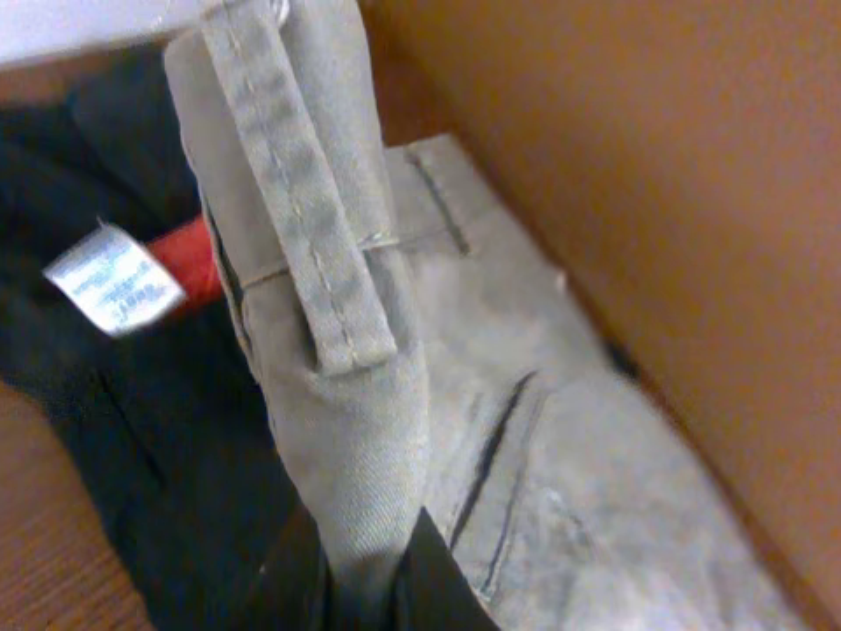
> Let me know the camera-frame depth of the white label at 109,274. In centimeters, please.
Estimated at 21.4cm.
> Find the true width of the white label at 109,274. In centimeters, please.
About 4.0cm across.
